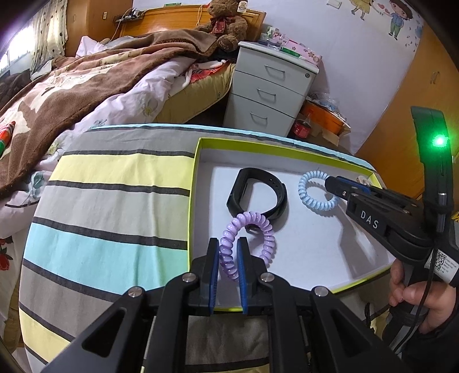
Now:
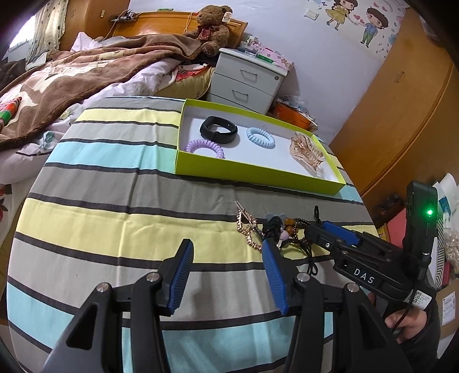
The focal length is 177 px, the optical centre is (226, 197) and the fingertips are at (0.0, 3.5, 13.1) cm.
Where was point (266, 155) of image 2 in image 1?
[324, 228]
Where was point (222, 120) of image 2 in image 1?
[261, 172]
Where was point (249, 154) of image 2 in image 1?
[304, 239]
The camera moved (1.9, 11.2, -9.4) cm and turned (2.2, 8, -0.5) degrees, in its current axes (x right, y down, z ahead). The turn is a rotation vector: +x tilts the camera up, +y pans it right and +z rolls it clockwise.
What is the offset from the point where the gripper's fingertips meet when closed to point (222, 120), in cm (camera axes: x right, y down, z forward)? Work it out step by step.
Same point in image 1: (261, 172)
Lens distortion: too large to triangulate
Estimated depth ≈ 28.0 cm
Right of the camera ≈ -0.8 cm
Down from the camera ≈ -13.1 cm
From the fingertips = (right, down, depth) - fingertips = (-0.8, -13.1, 28.0) - (0.0, 3.5, 13.1) = (-0.8, -16.6, 14.9) cm
Between the fingers? no
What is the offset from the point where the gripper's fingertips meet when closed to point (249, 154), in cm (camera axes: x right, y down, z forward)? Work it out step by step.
Same point in image 1: (304, 239)
Lens distortion: small
Without the rotation = (304, 239) rotated by (-2.2, -8, 0.5) degrees = (276, 245)
Shift in y = 245 - 154 = 91 px
Pixels from centre = 245 - 197 = 48 px
Depth = (focal length × move down - pixels from centre × move ahead) / shift = (177 × 11.2 - 48 × (-9.4)) / 91 = (1982.4 - (-451.2)) / 91 = 2433.6 / 91 = 26.7 cm
Right of the camera = (x - centre x) × depth / focal length = (249 - 226) × 26.7 / 177 = 3.5 cm
Down from the camera = (y - centre y) × depth / focal length = (154 - 197) × 26.7 / 177 = -6.5 cm
From the fingertips = (right, down, depth) - fingertips = (3.5, -6.5, 26.7) - (0.0, 3.5, 13.1) = (3.5, -10.0, 13.6) cm
Between the fingers? no
